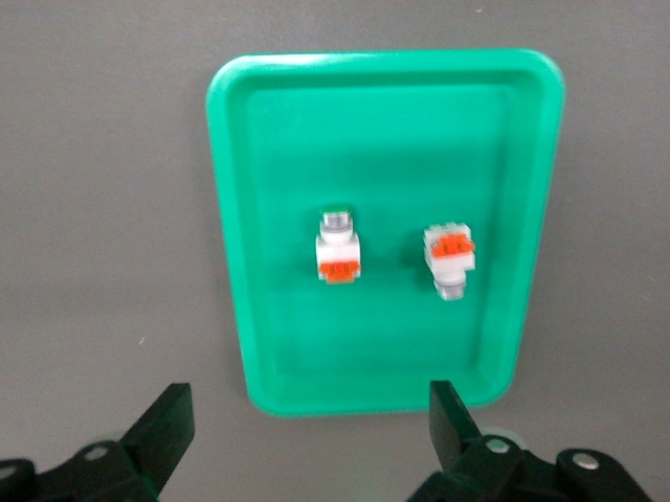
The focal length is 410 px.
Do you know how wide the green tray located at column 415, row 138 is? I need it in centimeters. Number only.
26.2
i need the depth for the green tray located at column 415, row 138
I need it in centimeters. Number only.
33.4
